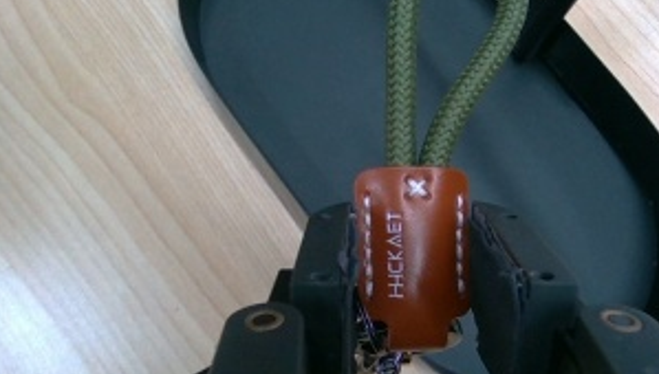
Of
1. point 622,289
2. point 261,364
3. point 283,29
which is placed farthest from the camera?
point 283,29

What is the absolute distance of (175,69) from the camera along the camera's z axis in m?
0.260

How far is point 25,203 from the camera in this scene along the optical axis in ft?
0.823

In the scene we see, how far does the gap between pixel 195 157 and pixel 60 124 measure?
7.1cm

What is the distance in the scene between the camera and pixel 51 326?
0.781ft

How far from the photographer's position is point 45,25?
269 mm

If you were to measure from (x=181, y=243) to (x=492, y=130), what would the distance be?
0.167m

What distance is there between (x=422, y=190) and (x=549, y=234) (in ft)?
0.540

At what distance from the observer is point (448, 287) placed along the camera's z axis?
3.71 inches

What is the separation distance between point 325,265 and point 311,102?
0.182 metres

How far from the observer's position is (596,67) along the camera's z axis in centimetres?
21.9

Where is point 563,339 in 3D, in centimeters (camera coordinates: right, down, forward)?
(3.6, 2.4, 7.0)

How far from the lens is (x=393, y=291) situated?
0.307ft

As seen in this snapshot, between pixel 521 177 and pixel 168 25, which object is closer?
pixel 521 177

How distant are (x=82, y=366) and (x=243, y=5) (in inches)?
7.82

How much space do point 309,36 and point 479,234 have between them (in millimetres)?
195

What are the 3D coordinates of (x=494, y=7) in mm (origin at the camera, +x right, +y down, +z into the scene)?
(90, -97, 257)

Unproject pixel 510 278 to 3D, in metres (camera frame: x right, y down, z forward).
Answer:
(0.029, 0.015, 0.075)

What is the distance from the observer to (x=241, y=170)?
0.813 feet

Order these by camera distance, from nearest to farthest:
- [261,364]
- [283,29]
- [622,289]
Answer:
[261,364]
[622,289]
[283,29]

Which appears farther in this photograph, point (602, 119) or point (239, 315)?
point (602, 119)

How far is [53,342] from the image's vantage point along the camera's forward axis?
23.7 centimetres

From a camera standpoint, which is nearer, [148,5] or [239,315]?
[239,315]
